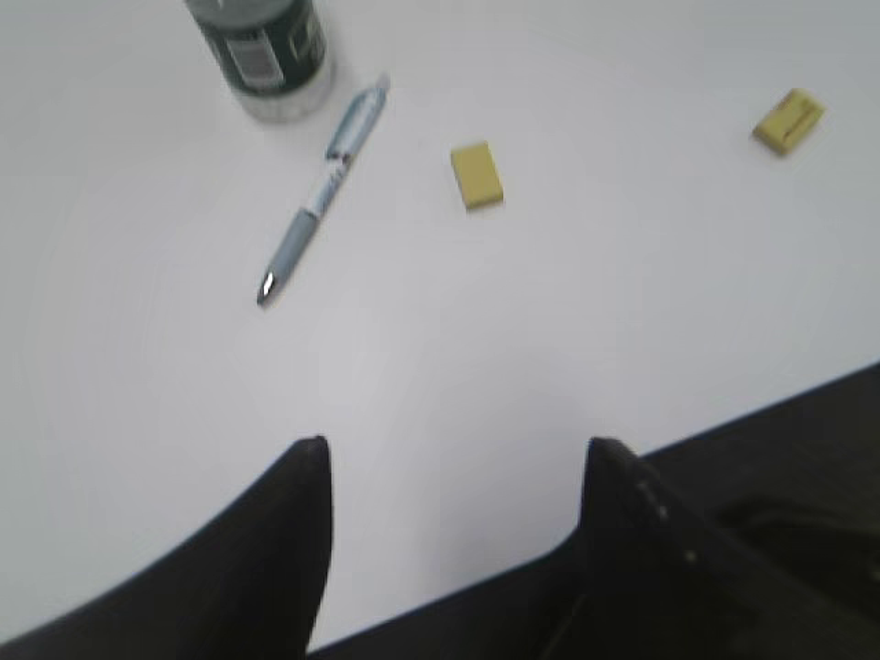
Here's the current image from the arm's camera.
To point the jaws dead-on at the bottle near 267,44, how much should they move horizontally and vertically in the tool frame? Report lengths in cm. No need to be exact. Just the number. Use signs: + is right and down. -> -9, -7
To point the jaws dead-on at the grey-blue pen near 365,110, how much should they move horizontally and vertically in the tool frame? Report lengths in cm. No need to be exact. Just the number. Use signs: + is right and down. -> -5, -4
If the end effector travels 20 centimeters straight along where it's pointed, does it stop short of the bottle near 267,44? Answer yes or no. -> Yes
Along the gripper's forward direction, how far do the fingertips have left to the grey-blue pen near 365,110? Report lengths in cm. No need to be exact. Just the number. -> 30
